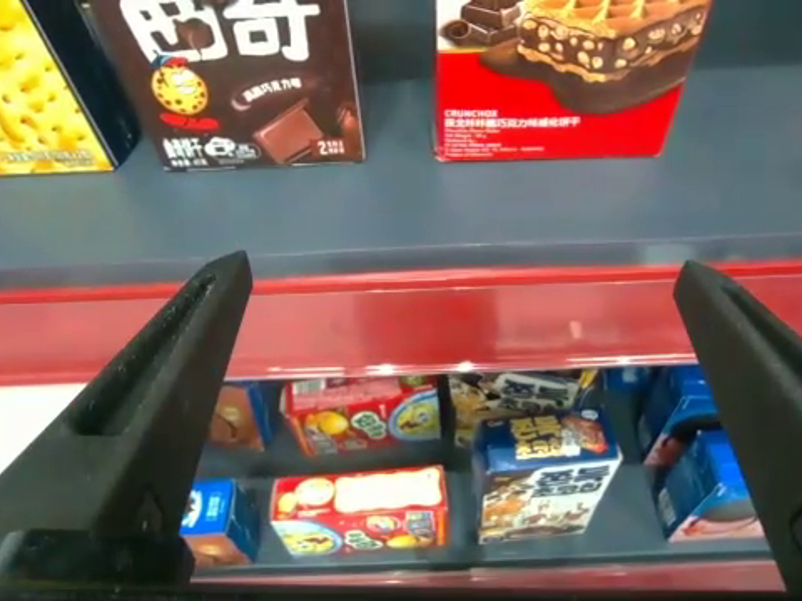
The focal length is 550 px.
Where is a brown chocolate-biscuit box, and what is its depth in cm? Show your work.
Position in the image: (238, 75)
Edges: (122, 85), (356, 85)
Size in the image = 356 - 122 = 234 px
Physical size ~ 9.6 cm
Distance = focal length * physical size / size in the image = 550 * 9.6 / 234 = 22.6 cm
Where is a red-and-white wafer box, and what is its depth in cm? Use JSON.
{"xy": [570, 75], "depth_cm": 21.3}
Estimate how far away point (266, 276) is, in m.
0.215
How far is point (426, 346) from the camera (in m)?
0.218
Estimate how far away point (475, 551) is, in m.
0.526
